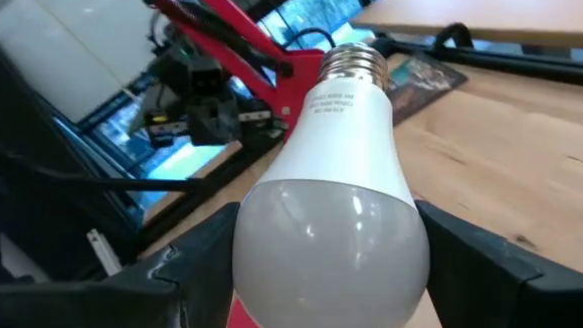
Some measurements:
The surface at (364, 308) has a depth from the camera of 7.8 centimeters.
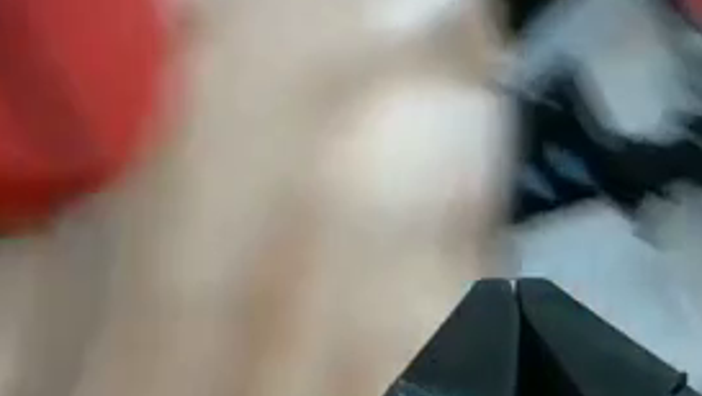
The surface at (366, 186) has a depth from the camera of 42.8 centimeters.
